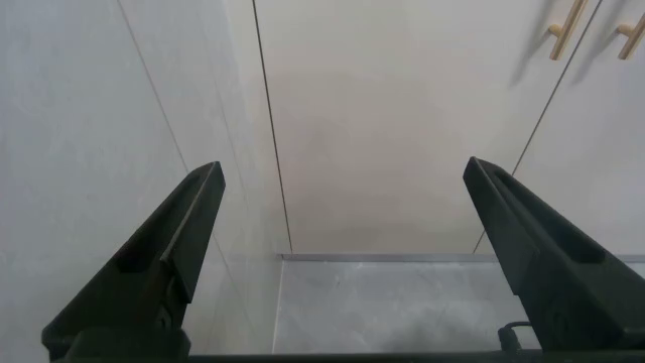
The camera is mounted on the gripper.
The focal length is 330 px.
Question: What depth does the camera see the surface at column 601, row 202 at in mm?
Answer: Approximately 623 mm

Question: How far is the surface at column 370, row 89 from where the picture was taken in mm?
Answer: Approximately 472 mm

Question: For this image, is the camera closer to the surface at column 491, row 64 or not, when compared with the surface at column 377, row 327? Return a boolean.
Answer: True

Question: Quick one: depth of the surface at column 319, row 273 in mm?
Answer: Approximately 809 mm

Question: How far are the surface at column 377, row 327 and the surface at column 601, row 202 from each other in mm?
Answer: Approximately 509 mm

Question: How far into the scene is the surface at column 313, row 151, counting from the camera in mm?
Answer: Approximately 558 mm

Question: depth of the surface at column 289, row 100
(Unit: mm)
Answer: Approximately 491 mm

